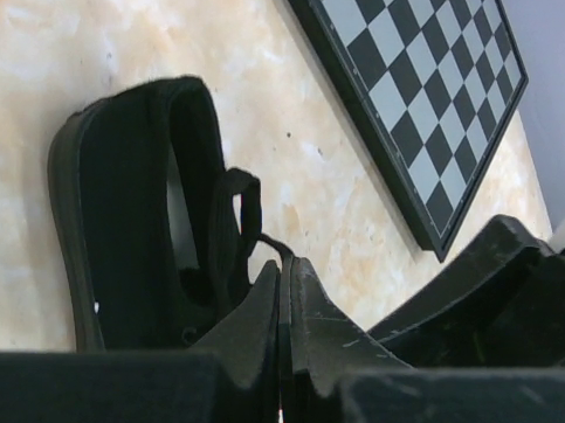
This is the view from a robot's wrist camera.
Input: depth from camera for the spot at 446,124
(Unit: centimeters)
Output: 44.9
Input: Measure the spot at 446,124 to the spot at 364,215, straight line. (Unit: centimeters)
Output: 13.1
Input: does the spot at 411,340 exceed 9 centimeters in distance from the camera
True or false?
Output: true
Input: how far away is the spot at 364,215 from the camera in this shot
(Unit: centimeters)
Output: 39.0
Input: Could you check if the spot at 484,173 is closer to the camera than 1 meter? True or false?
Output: true
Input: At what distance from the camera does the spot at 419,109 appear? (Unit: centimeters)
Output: 41.8
